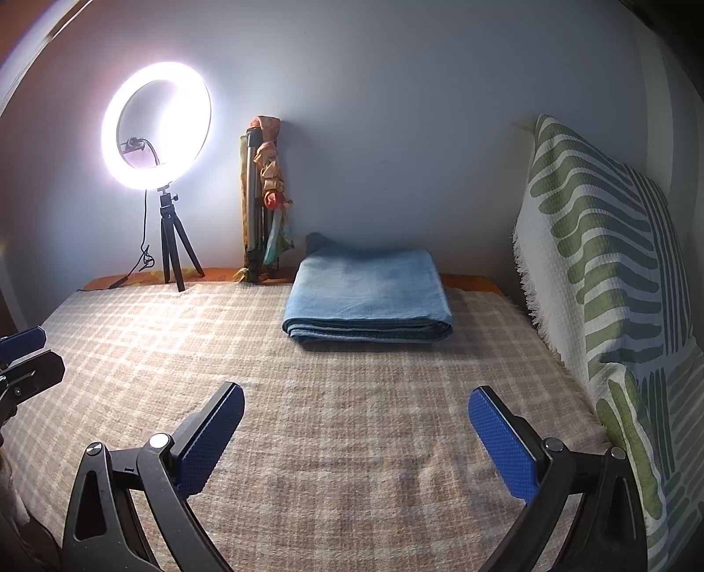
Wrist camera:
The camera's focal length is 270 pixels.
How far into the scene is the surface at (473, 152), counting from the camera?
a. 28.2 centimeters b. 46.4 centimeters c. 17.2 centimeters d. 10.5 centimeters
b.

Figure out whether the surface at (175, 398) or the surface at (313, 258) is nearer the camera.
a. the surface at (313, 258) b. the surface at (175, 398)
b.

distance from the surface at (212, 318) to the surface at (313, 258)?
a. 6.3 centimeters b. 14.6 centimeters c. 22.3 centimeters d. 9.6 centimeters
c.

Estimate the camera's range to the surface at (212, 318).
a. 20.4 centimeters b. 87.7 centimeters c. 42.3 centimeters d. 182.0 centimeters
c.

I need the actual distance from the surface at (473, 152) to the surface at (401, 117), not the on-screen one.
a. 28.6 centimeters b. 16.7 centimeters c. 49.2 centimeters
b.

Say how far the surface at (151, 321) is from the surface at (315, 115).
a. 25.5 centimeters b. 50.0 centimeters
b.

What's the distance to the surface at (401, 117) from the camera position?
a. 73.8 centimeters b. 43.3 centimeters
b.

